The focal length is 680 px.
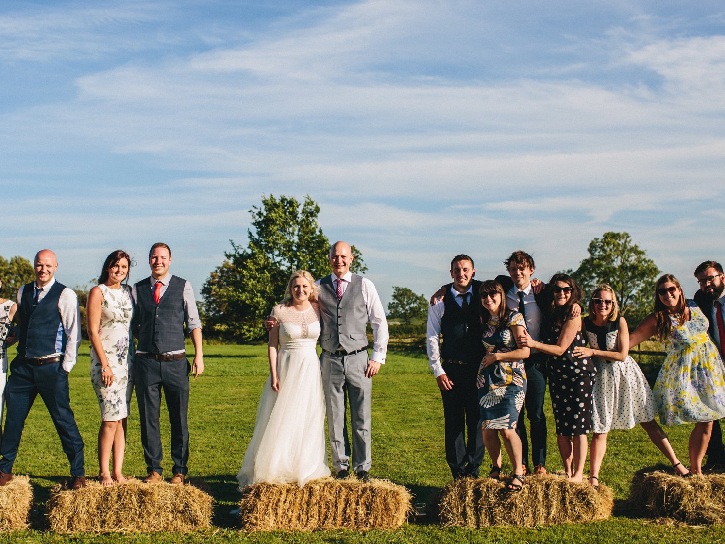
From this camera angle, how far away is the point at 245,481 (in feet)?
21.2

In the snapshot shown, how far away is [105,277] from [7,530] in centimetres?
238

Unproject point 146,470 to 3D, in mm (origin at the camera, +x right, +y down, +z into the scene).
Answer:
(-2734, 2518, 8482)

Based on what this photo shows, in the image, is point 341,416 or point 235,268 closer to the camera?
point 341,416

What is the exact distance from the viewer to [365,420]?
6728mm

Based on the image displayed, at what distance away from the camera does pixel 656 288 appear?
6.87 metres

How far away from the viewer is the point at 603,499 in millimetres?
6291

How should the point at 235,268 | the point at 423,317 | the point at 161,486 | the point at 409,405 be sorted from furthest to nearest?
the point at 423,317 → the point at 235,268 → the point at 409,405 → the point at 161,486

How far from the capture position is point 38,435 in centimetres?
1129

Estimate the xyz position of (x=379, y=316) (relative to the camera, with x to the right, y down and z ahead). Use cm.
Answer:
(16, 44, 673)

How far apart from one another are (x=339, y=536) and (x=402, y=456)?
3.87m

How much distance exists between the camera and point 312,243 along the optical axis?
1670 inches

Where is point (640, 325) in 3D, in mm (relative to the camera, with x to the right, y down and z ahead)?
(2818, 544, 7076)

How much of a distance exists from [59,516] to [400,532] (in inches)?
117

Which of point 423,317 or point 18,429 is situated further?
point 423,317

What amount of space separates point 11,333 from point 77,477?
1517 mm

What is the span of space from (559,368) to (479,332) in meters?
0.83

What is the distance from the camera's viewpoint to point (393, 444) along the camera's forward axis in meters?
10.5

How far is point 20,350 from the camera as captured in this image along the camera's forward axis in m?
6.32

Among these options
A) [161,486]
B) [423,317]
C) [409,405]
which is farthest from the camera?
[423,317]

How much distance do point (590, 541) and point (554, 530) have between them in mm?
324

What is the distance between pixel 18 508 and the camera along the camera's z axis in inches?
232

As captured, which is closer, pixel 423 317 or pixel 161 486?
pixel 161 486
